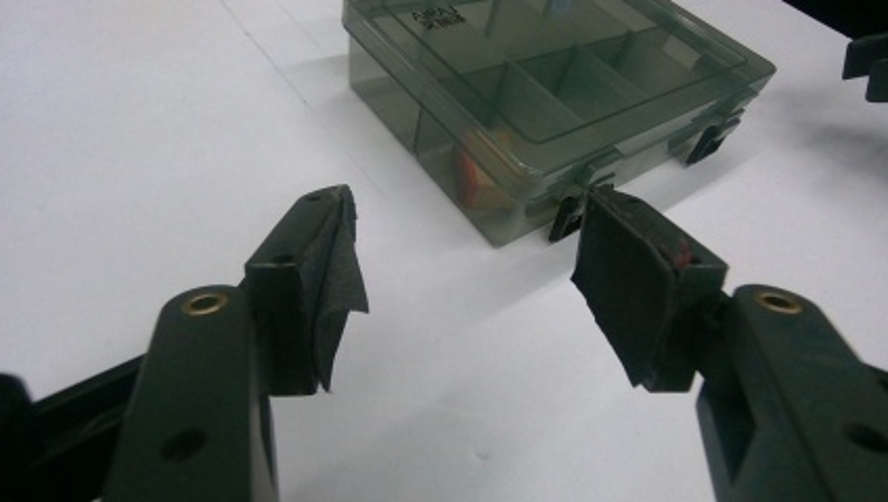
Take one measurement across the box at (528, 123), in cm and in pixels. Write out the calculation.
True span ≈ 19.1 cm
Endpoints: (384, 123), (738, 123)
Apparent span = 738 - 384 = 354 px
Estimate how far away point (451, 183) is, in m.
0.201
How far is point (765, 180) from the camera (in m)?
0.272
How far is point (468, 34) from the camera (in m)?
0.212
